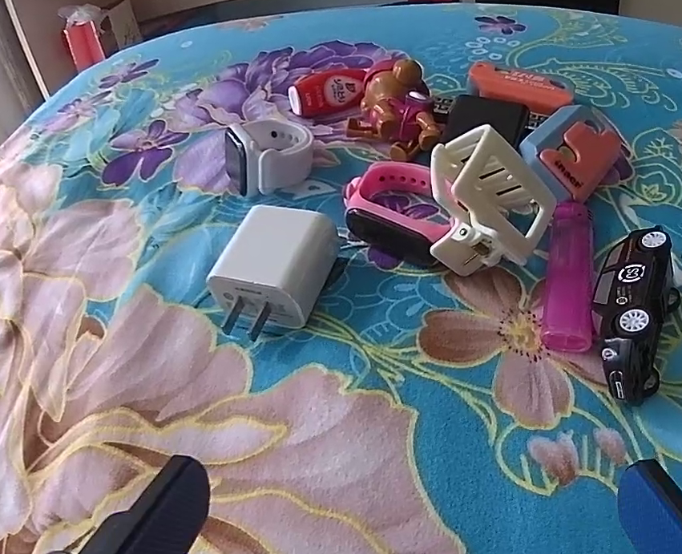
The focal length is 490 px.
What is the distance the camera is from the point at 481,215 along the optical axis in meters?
0.18

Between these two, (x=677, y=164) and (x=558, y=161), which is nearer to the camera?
(x=558, y=161)

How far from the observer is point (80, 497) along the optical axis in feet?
0.52

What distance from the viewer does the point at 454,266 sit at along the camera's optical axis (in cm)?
19.7

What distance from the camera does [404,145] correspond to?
0.852 feet

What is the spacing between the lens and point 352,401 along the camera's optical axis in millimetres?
166

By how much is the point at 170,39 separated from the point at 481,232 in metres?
0.49

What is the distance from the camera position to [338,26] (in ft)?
1.42

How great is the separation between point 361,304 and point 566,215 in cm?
10.2

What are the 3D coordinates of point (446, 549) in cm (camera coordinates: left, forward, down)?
(-3.0, 12.8, 8.1)

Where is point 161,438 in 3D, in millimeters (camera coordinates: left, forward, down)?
(69, 170, 59)

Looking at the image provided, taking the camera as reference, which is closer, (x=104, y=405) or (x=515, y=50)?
(x=104, y=405)

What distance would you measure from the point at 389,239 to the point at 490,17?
314mm

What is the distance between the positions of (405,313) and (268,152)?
0.358 feet

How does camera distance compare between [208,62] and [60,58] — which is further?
[60,58]

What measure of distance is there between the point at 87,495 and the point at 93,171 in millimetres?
230

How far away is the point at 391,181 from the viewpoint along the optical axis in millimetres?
241

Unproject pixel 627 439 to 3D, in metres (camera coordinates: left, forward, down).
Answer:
(-0.095, 0.138, 0.054)

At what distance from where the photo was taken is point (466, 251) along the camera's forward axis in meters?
0.19

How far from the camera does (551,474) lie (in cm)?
13.6

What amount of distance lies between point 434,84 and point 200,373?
9.87 inches

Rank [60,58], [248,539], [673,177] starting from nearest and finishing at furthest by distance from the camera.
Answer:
[248,539]
[673,177]
[60,58]

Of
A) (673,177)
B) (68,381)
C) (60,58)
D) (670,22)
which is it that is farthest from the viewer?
(60,58)
